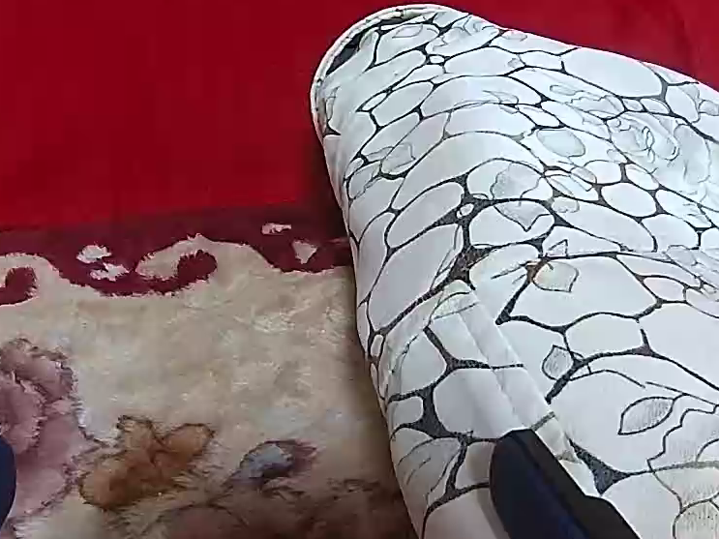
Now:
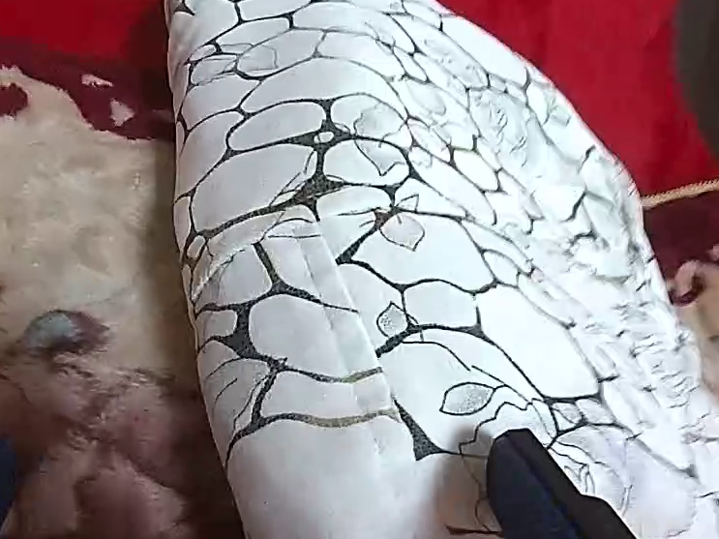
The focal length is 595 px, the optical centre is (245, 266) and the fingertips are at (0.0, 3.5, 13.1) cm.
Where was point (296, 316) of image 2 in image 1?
[471, 387]
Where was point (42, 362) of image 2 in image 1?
[256, 489]
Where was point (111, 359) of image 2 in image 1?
[320, 475]
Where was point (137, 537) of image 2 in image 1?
out of view
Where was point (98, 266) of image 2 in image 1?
[301, 395]
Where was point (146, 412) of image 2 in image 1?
[355, 517]
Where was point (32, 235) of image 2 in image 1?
[237, 380]
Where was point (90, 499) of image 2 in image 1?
out of view
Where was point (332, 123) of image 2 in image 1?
[470, 195]
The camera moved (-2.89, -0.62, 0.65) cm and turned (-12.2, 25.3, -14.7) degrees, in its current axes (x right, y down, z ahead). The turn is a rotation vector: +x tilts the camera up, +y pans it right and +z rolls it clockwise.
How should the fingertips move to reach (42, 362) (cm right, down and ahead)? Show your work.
In image 1: (256, 489)
Lens distortion: too large to triangulate
Depth ≈ 16.5 cm
Right of the camera ≈ -5.9 cm
Down from the camera ≈ 2.8 cm
Offset = (right, down, depth) - fingertips = (-5.9, 2.8, 16.5) - (0.0, 3.5, 13.1) = (-5.9, -0.7, 3.4) cm
If I closed now, would that point be between the fingertips? no
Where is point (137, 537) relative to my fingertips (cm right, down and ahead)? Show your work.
In image 1: out of view, so can't triangulate
Depth ≈ 13.9 cm
Right of the camera ≈ -2.7 cm
Down from the camera ≈ 6.9 cm
Offset = (right, down, depth) - fingertips = (-2.7, 6.9, 13.9) - (0.0, 3.5, 13.1) = (-2.7, 3.4, 0.8) cm
If I closed now, would that point be between the fingertips? no
